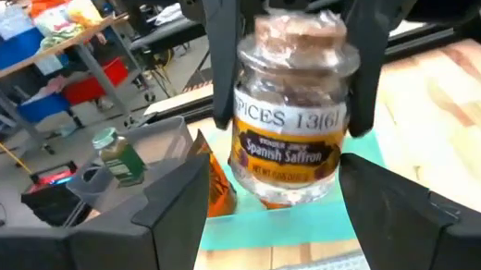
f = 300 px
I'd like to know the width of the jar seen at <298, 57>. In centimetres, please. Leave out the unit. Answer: 3.5
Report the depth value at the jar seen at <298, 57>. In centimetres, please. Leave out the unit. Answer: 8.3
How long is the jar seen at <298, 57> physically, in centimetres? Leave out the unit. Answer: 6.0
